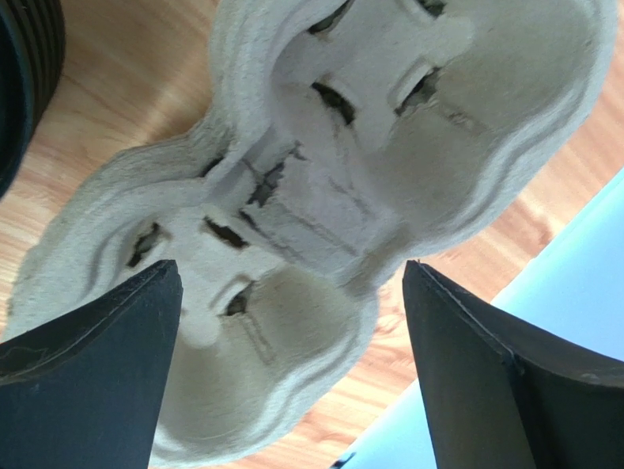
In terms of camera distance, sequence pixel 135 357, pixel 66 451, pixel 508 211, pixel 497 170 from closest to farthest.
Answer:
pixel 66 451, pixel 135 357, pixel 497 170, pixel 508 211

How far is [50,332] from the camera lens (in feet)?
0.302

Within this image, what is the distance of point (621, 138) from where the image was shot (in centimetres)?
27.1

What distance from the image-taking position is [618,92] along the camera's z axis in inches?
10.04

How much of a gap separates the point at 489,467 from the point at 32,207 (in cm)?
18.7

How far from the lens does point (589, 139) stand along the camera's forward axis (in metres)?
0.265

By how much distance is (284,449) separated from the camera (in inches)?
12.77

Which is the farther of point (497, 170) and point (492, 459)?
point (497, 170)

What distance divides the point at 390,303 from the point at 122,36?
0.630 feet

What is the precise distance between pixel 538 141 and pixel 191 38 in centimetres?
12.5

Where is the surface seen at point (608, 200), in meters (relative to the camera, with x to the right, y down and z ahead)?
(0.184, -0.021, 0.320)

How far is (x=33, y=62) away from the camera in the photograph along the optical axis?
11.4 cm

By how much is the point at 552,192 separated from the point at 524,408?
0.759 feet

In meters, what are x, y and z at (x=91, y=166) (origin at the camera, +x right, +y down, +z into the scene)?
(-0.087, -0.027, 0.198)

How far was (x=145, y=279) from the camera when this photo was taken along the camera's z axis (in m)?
0.125

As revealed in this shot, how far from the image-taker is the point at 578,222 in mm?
313

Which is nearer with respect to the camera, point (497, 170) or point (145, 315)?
point (145, 315)

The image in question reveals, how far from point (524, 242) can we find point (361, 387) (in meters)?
0.128

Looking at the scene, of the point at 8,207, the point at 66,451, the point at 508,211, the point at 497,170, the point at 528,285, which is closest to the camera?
the point at 66,451

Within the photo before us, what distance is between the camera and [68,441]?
7.7 centimetres

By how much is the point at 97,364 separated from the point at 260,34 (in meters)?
0.085

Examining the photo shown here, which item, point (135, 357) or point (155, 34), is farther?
point (155, 34)

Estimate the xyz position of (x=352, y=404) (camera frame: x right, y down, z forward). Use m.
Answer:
(0.025, 0.105, 0.321)
